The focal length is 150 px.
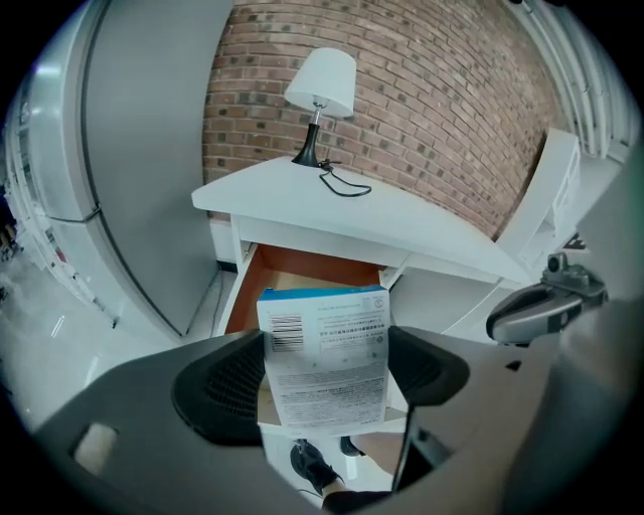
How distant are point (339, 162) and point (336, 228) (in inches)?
20.78

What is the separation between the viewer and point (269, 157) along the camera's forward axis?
60.1 cm

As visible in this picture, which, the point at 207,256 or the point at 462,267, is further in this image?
the point at 207,256

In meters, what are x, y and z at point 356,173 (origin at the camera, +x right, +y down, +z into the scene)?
(0.155, -0.399, 0.666)

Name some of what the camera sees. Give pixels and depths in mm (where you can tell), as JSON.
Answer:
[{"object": "open drawer", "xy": [303, 277], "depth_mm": 404}, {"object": "brick wall", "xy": [432, 111]}, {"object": "lamp", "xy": [322, 101]}]

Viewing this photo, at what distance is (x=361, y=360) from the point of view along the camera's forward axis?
0.265 ft

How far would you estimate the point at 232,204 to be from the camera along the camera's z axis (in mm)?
148

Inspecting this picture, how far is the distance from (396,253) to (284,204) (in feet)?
0.705

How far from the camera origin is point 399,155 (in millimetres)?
617

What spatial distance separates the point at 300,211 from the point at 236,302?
19.8 cm

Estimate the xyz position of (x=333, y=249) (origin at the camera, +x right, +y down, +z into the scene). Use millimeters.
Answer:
(16, -12, 258)

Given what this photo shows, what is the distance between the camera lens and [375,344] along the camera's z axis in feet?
0.270

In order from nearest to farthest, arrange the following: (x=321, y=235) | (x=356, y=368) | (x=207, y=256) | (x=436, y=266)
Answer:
1. (x=356, y=368)
2. (x=321, y=235)
3. (x=436, y=266)
4. (x=207, y=256)

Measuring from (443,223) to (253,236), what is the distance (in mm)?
503

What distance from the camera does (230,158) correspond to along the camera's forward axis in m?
0.579

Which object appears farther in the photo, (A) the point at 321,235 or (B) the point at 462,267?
(B) the point at 462,267

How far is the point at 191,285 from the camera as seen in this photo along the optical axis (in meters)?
0.613

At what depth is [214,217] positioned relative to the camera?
753mm
